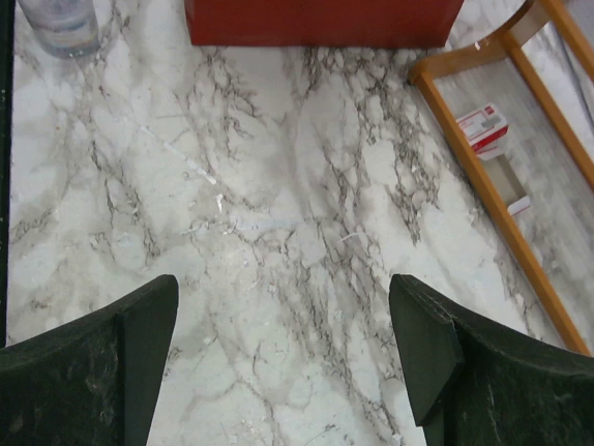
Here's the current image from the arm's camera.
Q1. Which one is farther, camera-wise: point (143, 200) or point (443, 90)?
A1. point (443, 90)

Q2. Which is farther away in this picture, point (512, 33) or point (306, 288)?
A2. point (512, 33)

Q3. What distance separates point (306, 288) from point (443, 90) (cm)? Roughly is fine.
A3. ~31 cm

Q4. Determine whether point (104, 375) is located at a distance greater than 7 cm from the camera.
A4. yep

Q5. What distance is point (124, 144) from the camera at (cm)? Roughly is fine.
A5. ~39 cm

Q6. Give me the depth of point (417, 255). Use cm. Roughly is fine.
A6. ~43 cm

